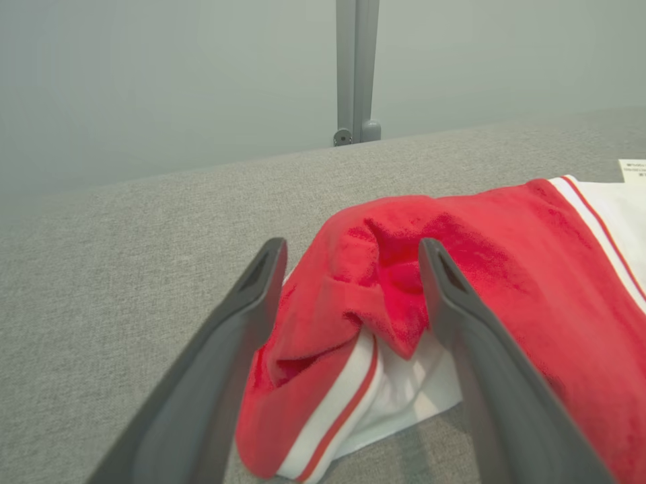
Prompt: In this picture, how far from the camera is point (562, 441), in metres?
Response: Around 0.053 m.

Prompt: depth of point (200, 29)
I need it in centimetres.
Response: Depth: 43.0 cm.

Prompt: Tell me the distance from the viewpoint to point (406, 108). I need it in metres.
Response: I'd say 0.594 m.

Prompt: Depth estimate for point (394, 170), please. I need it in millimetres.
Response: The depth is 290 mm.

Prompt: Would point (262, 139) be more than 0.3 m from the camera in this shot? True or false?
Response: true

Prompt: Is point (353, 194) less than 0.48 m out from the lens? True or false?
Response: true

